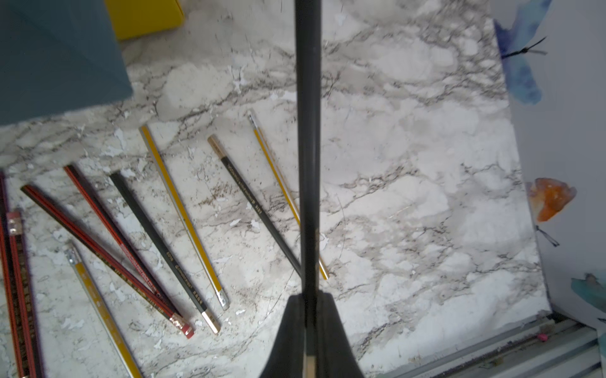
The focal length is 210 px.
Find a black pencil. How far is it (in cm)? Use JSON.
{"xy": [116, 179], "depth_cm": 20.2}
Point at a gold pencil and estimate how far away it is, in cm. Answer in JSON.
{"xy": [188, 225], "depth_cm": 21.0}
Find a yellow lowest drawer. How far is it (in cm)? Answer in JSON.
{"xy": [139, 17], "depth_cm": 19.2}
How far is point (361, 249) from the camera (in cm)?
24.3
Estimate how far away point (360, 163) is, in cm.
24.6
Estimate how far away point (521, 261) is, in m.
0.275
